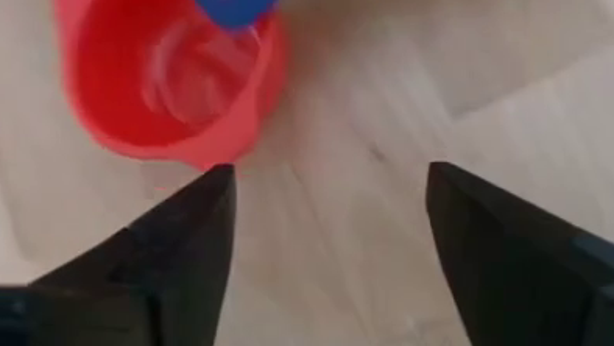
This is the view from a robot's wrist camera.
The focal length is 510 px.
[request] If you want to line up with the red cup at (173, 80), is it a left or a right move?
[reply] left
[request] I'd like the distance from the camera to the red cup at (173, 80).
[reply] 14.9 cm
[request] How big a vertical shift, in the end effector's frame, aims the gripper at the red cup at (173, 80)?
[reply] up 0.8 cm
